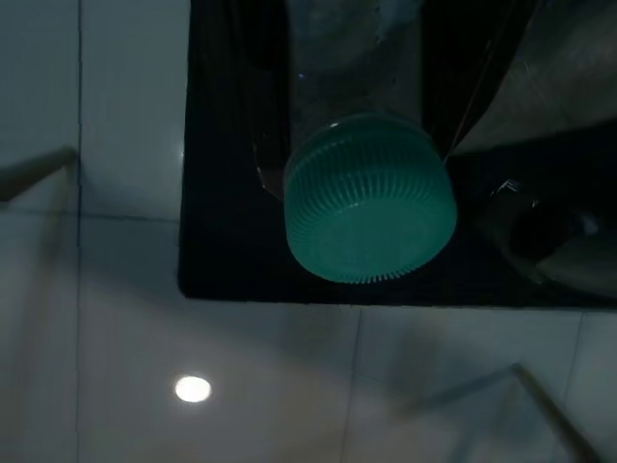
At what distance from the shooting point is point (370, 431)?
34.34 inches

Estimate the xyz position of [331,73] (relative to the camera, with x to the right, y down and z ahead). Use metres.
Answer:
(0.005, -0.032, 0.074)

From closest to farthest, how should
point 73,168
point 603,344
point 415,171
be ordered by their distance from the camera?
point 415,171 → point 73,168 → point 603,344

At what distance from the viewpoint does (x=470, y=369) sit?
2.834ft

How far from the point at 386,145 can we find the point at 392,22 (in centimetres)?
2.6

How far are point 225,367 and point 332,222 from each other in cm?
79.7

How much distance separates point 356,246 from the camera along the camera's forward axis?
7.3 centimetres

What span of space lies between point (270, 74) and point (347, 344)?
793 millimetres

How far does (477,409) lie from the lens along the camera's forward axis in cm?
88.7

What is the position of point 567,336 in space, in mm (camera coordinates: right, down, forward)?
(624, 236, 891)

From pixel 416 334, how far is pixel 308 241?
2.688 ft

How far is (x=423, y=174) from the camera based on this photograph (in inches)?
2.59

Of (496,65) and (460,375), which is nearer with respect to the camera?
(496,65)

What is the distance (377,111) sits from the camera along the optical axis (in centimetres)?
7.2

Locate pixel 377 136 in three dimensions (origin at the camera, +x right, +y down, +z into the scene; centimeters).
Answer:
(1.3, -1.8, 6.7)

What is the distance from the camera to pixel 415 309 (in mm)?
803

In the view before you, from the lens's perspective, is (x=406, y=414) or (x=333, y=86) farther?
(x=406, y=414)

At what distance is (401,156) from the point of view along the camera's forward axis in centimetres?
6.6

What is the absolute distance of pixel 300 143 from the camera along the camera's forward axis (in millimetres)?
75

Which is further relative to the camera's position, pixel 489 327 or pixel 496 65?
pixel 489 327

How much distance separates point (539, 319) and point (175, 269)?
0.81 meters

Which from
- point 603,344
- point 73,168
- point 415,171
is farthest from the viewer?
point 603,344

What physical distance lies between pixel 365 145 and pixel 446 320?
84.7 cm
